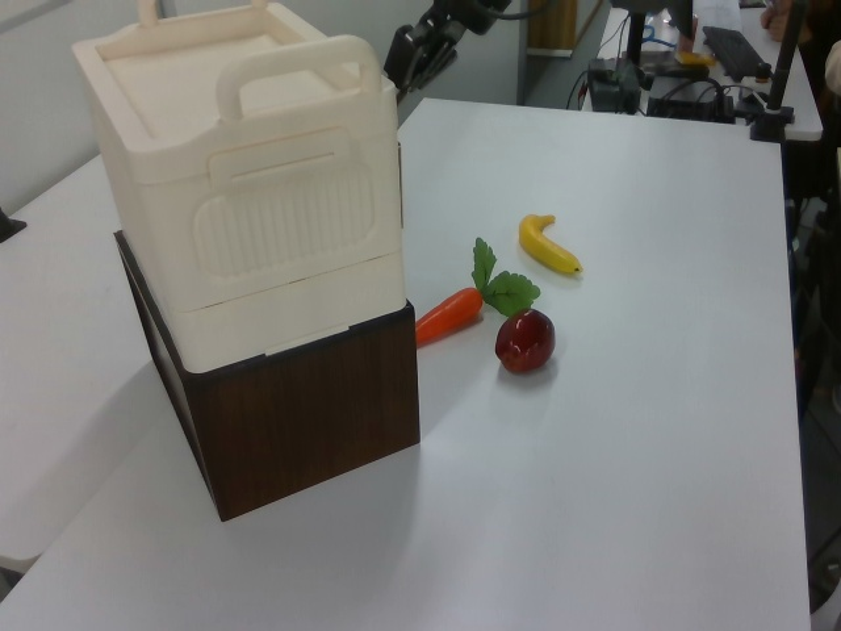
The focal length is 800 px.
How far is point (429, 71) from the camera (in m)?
0.825
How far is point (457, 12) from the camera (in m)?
0.762
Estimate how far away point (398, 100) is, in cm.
84.0
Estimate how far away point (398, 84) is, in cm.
80.2
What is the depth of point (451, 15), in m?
0.763
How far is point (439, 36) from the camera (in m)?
0.782
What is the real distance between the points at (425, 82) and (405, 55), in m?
0.084
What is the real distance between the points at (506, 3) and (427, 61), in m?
0.093
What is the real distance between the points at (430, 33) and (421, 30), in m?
0.009
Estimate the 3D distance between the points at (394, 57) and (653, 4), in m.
0.245
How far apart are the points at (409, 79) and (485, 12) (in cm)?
10.0
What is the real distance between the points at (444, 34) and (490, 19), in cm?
4.7
